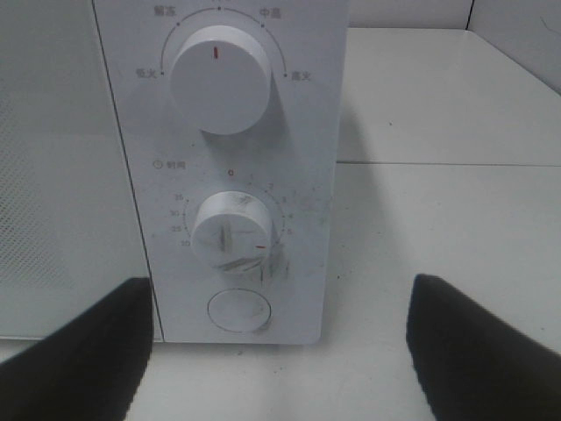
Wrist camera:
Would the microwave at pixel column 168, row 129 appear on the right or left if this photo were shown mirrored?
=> Right.
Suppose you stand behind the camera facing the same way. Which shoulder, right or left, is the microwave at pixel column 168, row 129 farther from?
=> Right.
